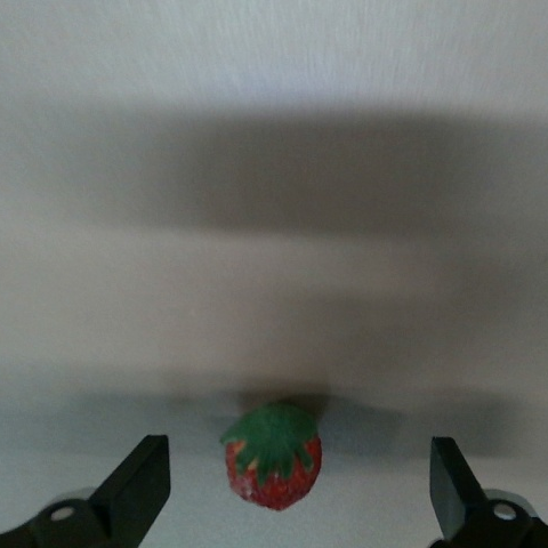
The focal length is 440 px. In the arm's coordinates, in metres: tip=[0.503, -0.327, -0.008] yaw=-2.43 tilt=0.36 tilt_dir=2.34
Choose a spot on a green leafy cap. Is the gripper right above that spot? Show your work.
Green leafy cap: at (272, 466)
Where the gripper would land: (301, 446)
Error right in the picture ≈ -0.007 m
Error up in the picture ≈ 0.017 m (as if seen from straight overhead; perspective puts the point's pixel below the landing spot)
Picture right, in the arm's axes = (cos(yaw), sin(yaw)) = (cos(-2.43), sin(-2.43)) = (-0.757, -0.653)
Picture up, in the arm's axes = (-sin(yaw), cos(yaw)) = (0.653, -0.757)
Move = error right · picture right + error up · picture up = -0.007 · (-0.757, -0.653) + 0.017 · (0.653, -0.757) = (0.016, -0.008) m
Target = tip + move = (0.503, -0.327) + (0.016, -0.008) = (0.519, -0.335) m
Length of the move = √(0.016² + (-0.008)²) = 0.018 m
Lined up (within 0.02 m)? 0.018 < 0.02, so yes
